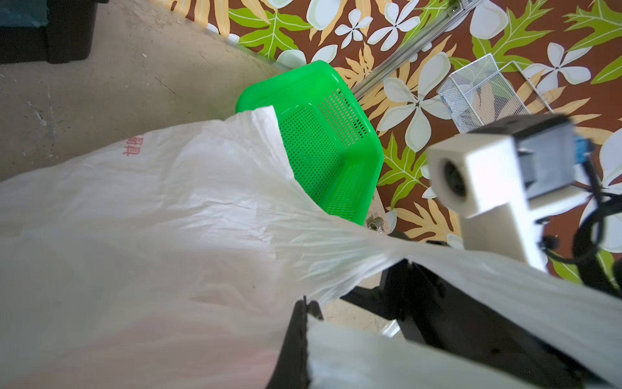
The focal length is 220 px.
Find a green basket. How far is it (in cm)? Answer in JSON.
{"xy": [331, 142], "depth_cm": 58.2}
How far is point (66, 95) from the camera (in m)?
0.238
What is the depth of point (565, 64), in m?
0.465
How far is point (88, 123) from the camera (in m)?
0.243
